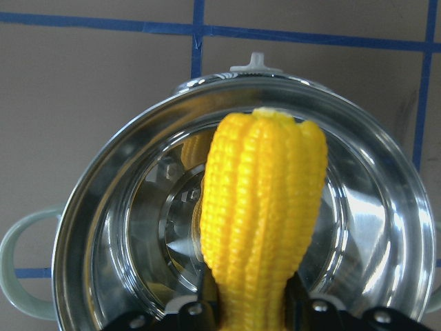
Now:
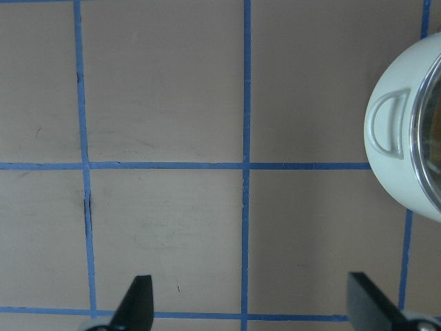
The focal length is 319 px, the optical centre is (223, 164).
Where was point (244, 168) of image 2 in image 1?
out of view
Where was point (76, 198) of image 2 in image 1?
out of view
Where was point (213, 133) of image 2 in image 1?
out of view
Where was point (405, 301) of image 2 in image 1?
out of view
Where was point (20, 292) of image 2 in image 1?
out of view
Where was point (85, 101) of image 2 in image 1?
out of view
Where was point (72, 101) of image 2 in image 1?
out of view
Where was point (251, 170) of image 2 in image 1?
out of view
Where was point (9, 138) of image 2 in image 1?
out of view
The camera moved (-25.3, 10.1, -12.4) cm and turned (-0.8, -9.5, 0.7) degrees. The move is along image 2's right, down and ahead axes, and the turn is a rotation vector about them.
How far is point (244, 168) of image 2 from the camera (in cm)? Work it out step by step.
Same point in image 1: out of view, so can't triangulate
Estimated depth ≈ 46.7 cm
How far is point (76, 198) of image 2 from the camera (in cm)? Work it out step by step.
Same point in image 1: out of view, so can't triangulate
Estimated depth ≈ 48.4 cm
